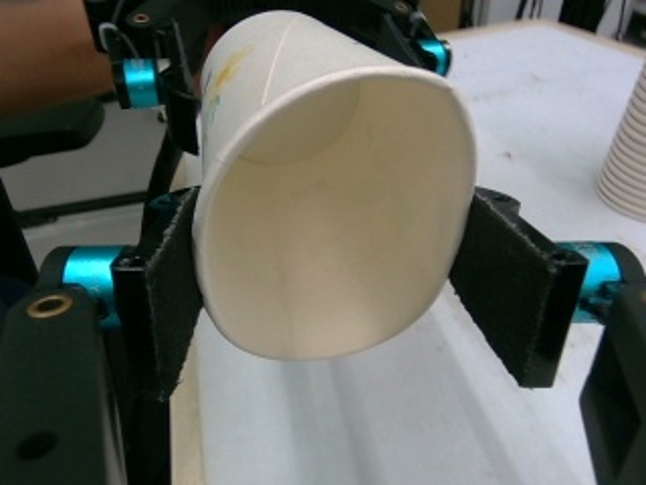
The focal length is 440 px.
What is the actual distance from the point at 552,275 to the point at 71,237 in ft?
4.90

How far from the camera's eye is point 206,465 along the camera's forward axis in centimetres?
18.3

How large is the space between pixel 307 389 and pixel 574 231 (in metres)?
0.20

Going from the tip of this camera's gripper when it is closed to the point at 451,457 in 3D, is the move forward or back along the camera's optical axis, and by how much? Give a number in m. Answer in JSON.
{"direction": "forward", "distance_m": 0.069}

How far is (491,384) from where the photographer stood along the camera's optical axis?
0.675ft

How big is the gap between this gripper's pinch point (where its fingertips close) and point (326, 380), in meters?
0.12

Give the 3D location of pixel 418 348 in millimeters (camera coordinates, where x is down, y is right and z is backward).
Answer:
(53, 48, -223)

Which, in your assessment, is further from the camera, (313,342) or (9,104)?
(9,104)

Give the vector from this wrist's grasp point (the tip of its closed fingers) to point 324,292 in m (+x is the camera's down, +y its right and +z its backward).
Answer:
(0.007, -0.001, -0.009)

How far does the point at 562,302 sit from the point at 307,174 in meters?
0.10

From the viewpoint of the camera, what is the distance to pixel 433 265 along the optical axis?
110 mm

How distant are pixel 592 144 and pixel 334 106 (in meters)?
0.31

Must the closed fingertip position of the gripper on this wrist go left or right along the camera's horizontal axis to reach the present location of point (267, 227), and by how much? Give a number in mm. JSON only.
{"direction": "left", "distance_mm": 19}

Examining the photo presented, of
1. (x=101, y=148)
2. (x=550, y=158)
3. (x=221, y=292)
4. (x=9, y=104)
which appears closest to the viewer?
(x=221, y=292)

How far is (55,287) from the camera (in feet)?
0.23

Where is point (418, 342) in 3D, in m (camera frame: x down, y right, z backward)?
(0.051, 0.048, -0.226)

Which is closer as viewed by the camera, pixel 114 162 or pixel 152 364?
pixel 152 364

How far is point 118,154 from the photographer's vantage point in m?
1.68

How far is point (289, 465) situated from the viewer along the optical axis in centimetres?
18.2

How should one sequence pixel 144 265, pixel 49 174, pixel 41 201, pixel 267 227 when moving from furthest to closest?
pixel 49 174 → pixel 41 201 → pixel 267 227 → pixel 144 265

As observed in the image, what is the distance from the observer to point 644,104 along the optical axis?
0.876ft

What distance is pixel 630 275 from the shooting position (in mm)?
80

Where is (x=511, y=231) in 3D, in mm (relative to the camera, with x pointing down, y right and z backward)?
(-2, 36, -86)

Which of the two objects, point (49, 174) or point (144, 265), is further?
point (49, 174)

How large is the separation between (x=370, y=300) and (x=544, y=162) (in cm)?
28.8

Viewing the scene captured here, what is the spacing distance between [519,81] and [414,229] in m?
0.43

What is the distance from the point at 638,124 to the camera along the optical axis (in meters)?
0.27
